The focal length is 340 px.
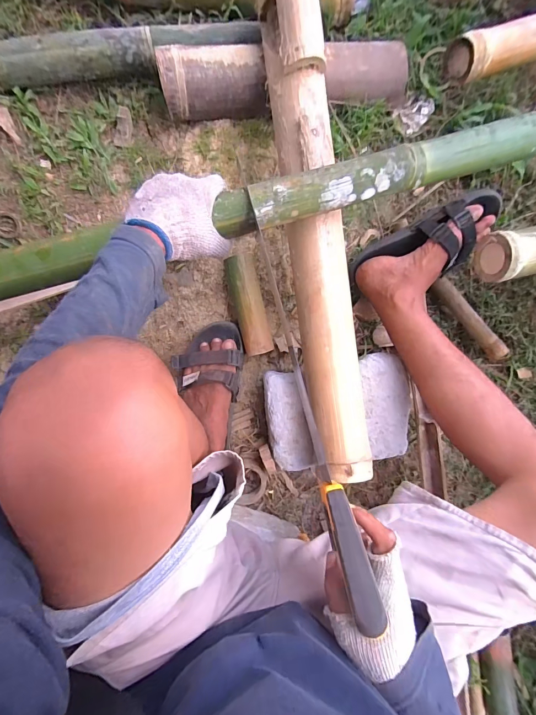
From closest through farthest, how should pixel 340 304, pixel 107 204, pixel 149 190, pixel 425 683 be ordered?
1. pixel 425 683
2. pixel 149 190
3. pixel 340 304
4. pixel 107 204

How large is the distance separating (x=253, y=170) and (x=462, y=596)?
0.732 m

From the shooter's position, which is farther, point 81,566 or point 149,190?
point 149,190

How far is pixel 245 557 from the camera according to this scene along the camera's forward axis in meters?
0.428

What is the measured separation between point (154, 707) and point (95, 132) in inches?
31.72

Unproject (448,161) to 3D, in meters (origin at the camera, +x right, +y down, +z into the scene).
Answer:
(0.248, -0.269, 0.467)

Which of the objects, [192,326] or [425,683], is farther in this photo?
[192,326]

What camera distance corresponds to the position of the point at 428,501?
1.589ft

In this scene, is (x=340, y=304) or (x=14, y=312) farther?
(x=14, y=312)

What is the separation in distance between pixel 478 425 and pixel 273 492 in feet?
1.259

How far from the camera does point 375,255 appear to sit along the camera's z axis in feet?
2.115

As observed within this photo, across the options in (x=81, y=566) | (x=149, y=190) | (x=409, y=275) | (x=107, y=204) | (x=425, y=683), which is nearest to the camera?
(x=81, y=566)

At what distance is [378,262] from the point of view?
0.623 meters

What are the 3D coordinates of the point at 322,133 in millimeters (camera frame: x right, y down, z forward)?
(80, -329, 500)

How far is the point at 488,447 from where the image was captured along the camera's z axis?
467 mm

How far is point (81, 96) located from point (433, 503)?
92.4cm

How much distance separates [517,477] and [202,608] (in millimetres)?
404

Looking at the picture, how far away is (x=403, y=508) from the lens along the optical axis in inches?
19.33

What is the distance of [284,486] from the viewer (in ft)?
2.203

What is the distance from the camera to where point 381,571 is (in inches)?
12.49

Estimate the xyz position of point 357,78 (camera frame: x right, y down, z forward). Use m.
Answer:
(0.162, -0.503, 0.613)

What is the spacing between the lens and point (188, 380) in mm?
611

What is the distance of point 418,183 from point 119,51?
558 mm
